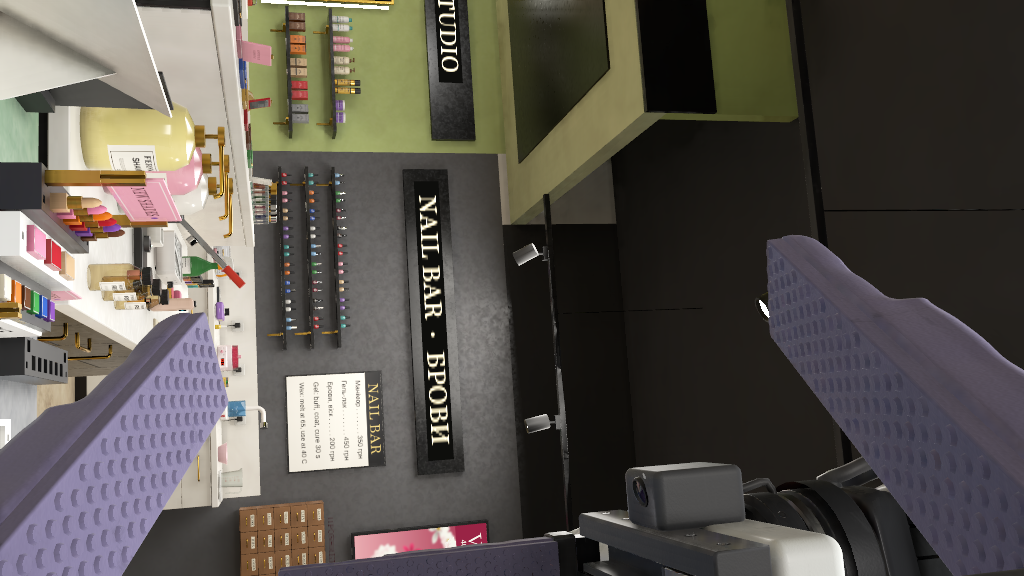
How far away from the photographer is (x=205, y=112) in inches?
94.62

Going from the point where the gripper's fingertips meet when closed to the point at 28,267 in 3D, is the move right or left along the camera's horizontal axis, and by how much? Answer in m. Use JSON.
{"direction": "left", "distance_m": 0.588}

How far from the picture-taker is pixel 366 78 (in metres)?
7.18

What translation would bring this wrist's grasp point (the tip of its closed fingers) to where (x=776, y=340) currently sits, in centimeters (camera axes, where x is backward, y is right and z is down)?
(0.6, 6.5, 0.4)

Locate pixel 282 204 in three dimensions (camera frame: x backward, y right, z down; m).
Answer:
(-6.764, -1.742, -0.634)

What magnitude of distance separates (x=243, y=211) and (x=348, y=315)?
3.38 m

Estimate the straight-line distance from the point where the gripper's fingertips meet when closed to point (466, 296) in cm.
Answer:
693.1

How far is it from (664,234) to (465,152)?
180.1 cm

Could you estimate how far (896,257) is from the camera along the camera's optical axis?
420.6 cm

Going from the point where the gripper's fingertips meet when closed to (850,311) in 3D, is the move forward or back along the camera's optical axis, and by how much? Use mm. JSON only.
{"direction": "back", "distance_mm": 50}

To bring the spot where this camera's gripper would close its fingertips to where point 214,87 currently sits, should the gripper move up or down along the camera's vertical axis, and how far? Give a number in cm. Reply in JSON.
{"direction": "up", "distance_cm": 51.0}

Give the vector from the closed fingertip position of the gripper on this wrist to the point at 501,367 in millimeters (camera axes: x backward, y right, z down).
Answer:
(-6910, -79, 627)

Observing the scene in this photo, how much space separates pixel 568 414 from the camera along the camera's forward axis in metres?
7.20

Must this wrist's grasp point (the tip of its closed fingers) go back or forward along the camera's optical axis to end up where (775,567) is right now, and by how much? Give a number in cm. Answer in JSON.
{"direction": "forward", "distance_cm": 7.3}

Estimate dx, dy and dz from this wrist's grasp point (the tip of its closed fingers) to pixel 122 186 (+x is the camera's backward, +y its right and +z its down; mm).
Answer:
(-902, -480, -135)

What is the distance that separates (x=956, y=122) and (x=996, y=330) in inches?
35.56

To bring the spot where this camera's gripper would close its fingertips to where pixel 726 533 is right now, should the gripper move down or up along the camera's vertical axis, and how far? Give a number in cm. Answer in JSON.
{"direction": "down", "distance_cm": 7.8}

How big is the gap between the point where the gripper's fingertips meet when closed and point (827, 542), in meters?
0.15

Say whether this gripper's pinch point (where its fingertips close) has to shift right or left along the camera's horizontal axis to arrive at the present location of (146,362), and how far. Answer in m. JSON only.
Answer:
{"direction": "left", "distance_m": 0.068}

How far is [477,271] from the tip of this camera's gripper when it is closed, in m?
6.98
